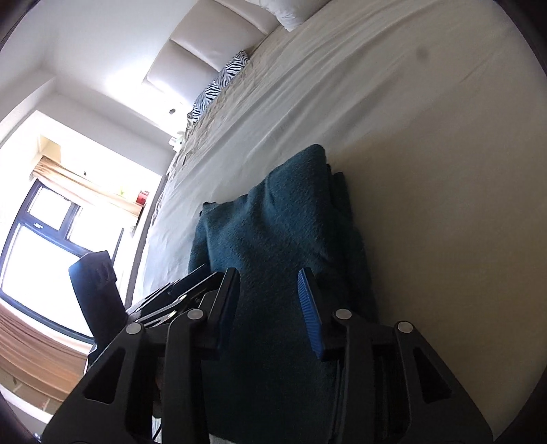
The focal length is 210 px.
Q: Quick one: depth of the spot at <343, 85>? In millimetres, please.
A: 203
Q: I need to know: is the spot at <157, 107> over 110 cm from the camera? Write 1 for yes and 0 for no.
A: 1
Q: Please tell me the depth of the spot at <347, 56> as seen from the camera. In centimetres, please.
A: 22.2
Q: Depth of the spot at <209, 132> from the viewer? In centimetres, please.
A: 73.2
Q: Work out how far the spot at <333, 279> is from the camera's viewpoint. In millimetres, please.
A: 124
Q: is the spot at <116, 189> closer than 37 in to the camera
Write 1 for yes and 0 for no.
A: 0
